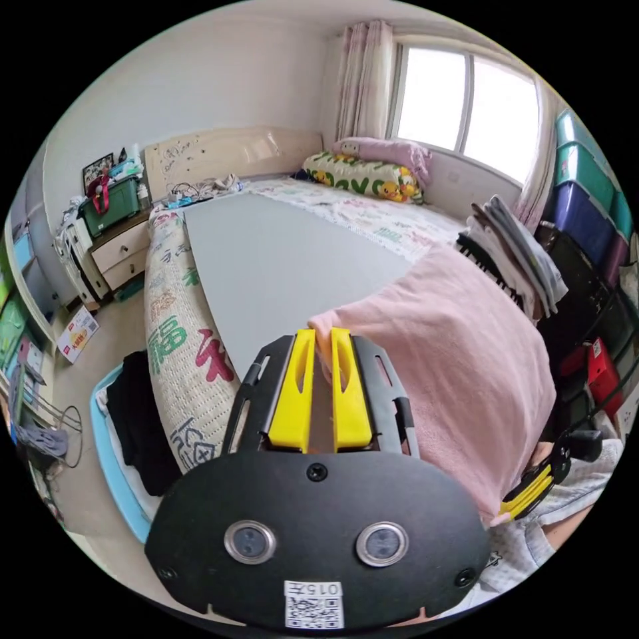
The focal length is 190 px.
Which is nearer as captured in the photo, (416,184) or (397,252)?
(397,252)

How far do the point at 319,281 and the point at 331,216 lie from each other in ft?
1.699

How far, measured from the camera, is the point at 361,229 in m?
0.658

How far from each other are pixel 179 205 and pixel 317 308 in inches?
61.73

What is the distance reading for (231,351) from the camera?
0.876 feet

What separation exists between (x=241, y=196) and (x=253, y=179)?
968 mm

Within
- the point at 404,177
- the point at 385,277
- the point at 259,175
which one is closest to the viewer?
the point at 385,277

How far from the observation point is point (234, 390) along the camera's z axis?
0.784 feet

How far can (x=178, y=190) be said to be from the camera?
3.334ft

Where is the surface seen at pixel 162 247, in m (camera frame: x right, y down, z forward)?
(-0.667, -0.326, 0.569)

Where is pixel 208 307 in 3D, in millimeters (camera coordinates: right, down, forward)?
(-234, -37, 347)

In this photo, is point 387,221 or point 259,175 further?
point 259,175

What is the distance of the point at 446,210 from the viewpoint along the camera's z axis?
142.8 centimetres

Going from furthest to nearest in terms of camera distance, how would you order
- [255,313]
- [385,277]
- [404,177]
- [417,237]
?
[404,177] → [417,237] → [385,277] → [255,313]

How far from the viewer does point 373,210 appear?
909mm

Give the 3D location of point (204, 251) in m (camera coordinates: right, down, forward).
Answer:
(-0.359, -0.227, 0.483)

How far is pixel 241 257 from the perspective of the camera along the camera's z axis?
45.7 cm

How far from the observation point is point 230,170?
146.9 centimetres

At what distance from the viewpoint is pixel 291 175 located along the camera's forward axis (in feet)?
5.716

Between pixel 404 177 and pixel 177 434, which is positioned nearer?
pixel 177 434

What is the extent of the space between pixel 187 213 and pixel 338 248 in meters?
1.035

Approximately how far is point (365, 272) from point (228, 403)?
396mm

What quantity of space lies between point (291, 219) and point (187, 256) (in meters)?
0.425
